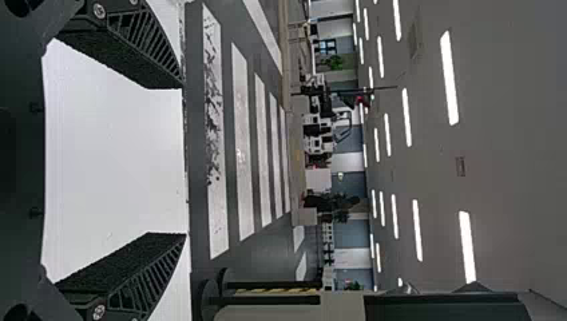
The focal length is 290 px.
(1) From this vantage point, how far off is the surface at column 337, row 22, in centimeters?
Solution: 1328.4 centimeters
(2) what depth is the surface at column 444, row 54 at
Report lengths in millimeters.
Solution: 3963 millimeters
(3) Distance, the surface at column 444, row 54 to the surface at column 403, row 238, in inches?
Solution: 194.8 inches
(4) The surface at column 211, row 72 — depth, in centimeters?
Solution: 269.1 centimeters
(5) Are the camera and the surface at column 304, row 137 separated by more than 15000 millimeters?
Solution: No
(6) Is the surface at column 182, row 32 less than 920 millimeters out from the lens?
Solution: No
